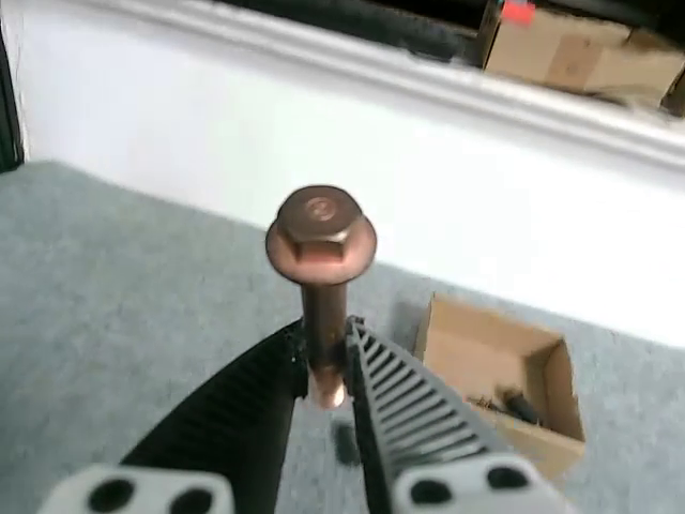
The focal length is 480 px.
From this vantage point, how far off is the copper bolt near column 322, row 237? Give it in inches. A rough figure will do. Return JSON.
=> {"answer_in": 3}
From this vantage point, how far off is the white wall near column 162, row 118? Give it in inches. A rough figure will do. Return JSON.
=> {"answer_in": 23}
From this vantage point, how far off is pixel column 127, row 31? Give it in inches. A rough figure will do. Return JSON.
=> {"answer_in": 21}
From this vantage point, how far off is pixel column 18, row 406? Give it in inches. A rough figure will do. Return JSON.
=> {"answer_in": 15}
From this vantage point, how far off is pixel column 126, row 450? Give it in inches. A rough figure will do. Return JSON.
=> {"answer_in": 15}
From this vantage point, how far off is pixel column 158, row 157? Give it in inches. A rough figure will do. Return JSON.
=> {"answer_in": 24}
